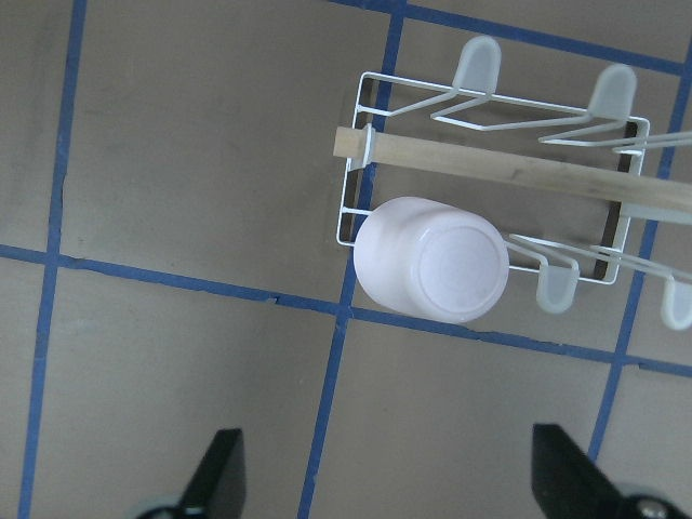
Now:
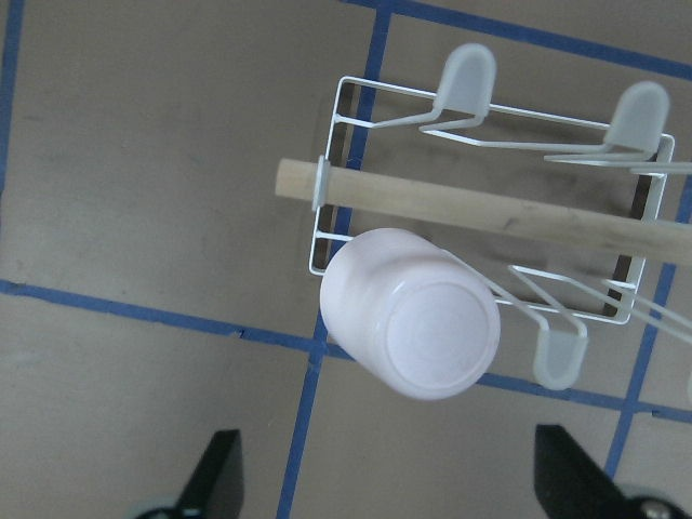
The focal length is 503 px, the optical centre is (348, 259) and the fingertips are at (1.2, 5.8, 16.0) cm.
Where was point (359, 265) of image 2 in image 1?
[390, 222]
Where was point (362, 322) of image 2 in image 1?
[396, 265]
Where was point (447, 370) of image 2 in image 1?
[467, 297]
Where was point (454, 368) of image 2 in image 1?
[473, 296]
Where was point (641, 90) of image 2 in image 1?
[615, 70]
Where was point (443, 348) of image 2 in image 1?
[464, 280]
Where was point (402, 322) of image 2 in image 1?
[431, 259]
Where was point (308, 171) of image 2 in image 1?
[360, 135]
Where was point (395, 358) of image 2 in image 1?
[427, 287]
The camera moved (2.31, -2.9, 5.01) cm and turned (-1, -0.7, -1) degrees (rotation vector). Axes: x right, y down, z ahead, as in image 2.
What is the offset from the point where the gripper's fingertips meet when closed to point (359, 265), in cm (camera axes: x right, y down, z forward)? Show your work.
In image 1: (390, 222)
Lens distortion: small
Corrected for the turn = (390, 222) rotated by (1, 0.7, 1) degrees = (397, 214)
Parallax in y = 214 − 265 = -51 px
Pixels from centre = 214 − 259 = -45 px
Depth = (focal length × move down − pixels from centre × move ahead) ÷ parallax = (503 × (-2.9) − (-45) × 5.01) ÷ (-51) = (-1458.7 − (-225.45)) ÷ (-51) = -1233.25 ÷ (-51) = 24.2 cm
Right of the camera = (x − centre x) × depth ÷ focal length = (359 − 348) × 24.2 ÷ 503 = 0.5 cm
Down from the camera = (y − centre y) × depth ÷ focal length = (265 − 259) × 24.2 ÷ 503 = 0.3 cm
Offset = (right, down, depth) − fingertips = (0.5, 0.3, 24.2) − (1.2, 5.8, 16.0) = (-0.7, -5.5, 8.2) cm
Between the fingers? no
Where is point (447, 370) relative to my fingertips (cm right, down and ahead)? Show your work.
In image 1: (467, 297)
Lens distortion: small
Corrected for the turn = (467, 297) rotated by (1, 0.7, 1) degrees = (473, 290)
Parallax in y = 290 − 370 = -80 px
Pixels from centre = 290 − 259 = 31 px
Depth = (focal length × move down − pixels from centre × move ahead) ÷ parallax = (503 × (-2.9) − 31 × 5.01) ÷ (-80) = (-1458.7 − 155.31) ÷ (-80) = -1614.01 ÷ (-80) = 20.2 cm
Right of the camera = (x − centre x) × depth ÷ focal length = (447 − 348) × 20.2 ÷ 503 = 4.0 cm
Down from the camera = (y − centre y) × depth ÷ focal length = (370 − 259) × 20.2 ÷ 503 = 4.5 cm
Offset = (right, down, depth) − fingertips = (4.0, 4.5, 20.2) − (1.2, 5.8, 16.0) = (2.8, -1.3, 4.2) cm
Between the fingers? no
